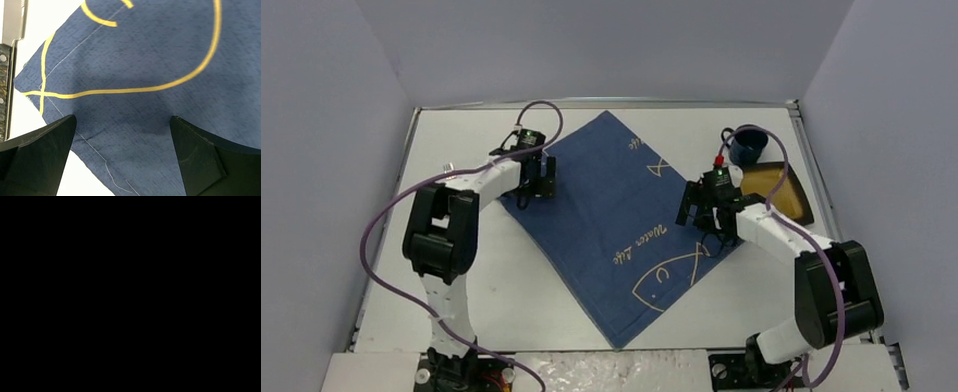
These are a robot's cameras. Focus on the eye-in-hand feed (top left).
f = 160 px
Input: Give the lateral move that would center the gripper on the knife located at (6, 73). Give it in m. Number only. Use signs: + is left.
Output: 0.112
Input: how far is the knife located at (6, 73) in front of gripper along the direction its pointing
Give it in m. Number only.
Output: 0.033
